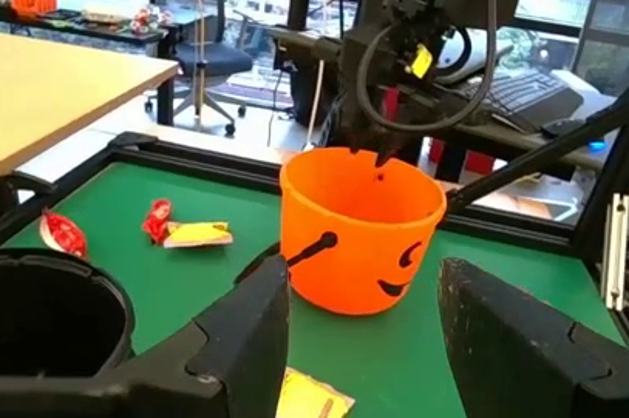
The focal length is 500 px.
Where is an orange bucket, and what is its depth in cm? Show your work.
Pixel: (354, 283)
Edge pixels: (282, 231), (433, 231)
Span in the image = 433 - 282 = 151 px
Real span: about 15.1 cm
Distance from the camera = focal length * real span / span in the image = 500 * 15.1 / 151 = 50.0 cm
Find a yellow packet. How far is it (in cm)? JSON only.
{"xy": [314, 406], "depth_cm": 42.7}
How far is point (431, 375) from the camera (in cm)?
48.2
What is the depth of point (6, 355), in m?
0.38
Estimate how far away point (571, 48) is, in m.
3.12
